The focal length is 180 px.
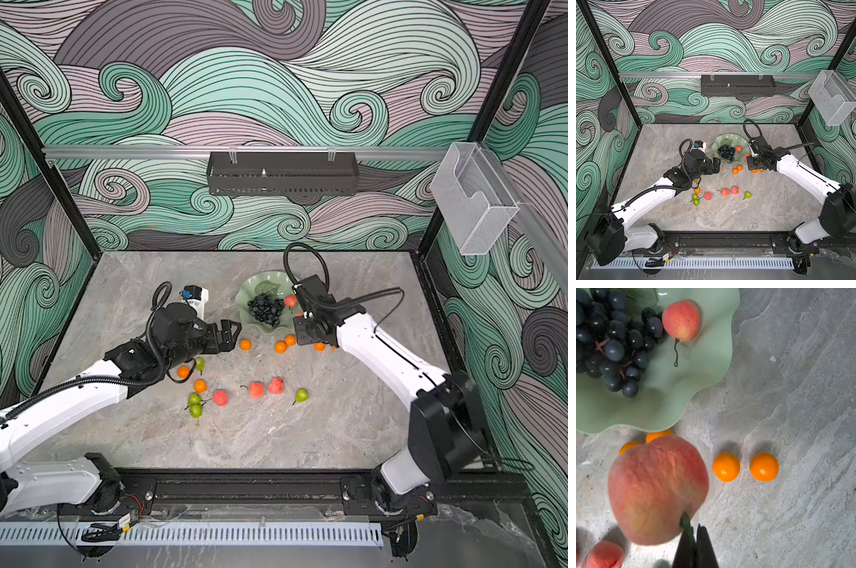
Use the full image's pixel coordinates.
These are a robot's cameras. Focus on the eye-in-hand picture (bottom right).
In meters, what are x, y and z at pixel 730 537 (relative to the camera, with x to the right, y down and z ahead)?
(0.017, 0.128, 0.225)

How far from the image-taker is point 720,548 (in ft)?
0.730

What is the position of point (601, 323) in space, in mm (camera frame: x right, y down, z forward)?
(-108, -93, 159)

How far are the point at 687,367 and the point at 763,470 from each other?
0.147m

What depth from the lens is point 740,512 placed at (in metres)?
0.230

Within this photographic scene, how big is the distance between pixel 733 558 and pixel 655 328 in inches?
10.68

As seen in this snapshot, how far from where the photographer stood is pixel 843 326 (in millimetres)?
270

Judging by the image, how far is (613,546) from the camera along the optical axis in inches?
7.41

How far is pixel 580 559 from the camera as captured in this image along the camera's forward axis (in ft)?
0.646

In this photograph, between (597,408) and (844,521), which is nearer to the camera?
(597,408)

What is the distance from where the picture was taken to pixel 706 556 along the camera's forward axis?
7.0cm

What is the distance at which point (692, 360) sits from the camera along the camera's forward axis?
218 millimetres

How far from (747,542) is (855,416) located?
208 mm

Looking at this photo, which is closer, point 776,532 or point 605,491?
point 605,491

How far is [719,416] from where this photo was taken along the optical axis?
236 mm

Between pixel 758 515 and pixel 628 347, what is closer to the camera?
pixel 628 347

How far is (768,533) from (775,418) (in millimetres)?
137
